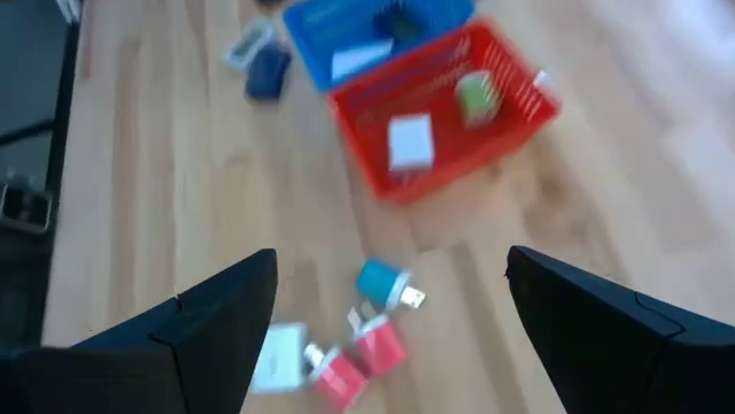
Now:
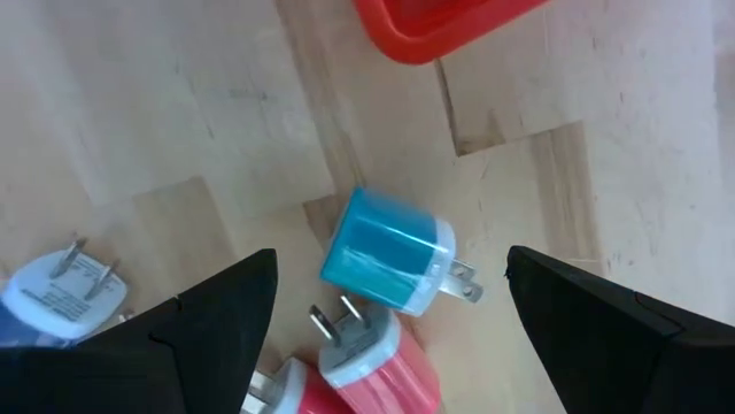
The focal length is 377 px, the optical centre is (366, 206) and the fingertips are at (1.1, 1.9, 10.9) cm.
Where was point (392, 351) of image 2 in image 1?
[382, 321]
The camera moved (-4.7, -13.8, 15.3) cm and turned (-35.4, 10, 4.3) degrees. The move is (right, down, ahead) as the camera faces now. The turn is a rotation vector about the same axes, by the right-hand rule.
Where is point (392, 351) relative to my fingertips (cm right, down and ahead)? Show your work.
Same point in image 1: (382, 321)
Lens distortion: small
With the camera's turn undone = (382, 321) rotated by (35.4, -10, -4.3) degrees = (313, 81)
Disparity in y = 81 - 351 = -270 px
Pixels from centre = 81 - 206 = -125 px
Depth = (focal length * move down - pixels from centre * move ahead) / disparity = (377 * (-13.8) - (-125) * 15.3) / (-270) = (-5202.6 - (-1912.5)) / (-270) = -3290.1 / (-270) = 12.2 cm
Right of the camera = (x - centre x) * depth / focal length = (392 - 366) * 12.2 / 377 = 0.8 cm
Down from the camera = (y - centre y) * depth / focal length = (351 - 206) * 12.2 / 377 = 4.7 cm
From the fingertips = (right, down, depth) - fingertips = (0.8, 4.7, 12.2) - (1.1, 1.9, 10.9) = (-0.3, 2.8, 1.3) cm
Would closing now pinch that exact spot? no
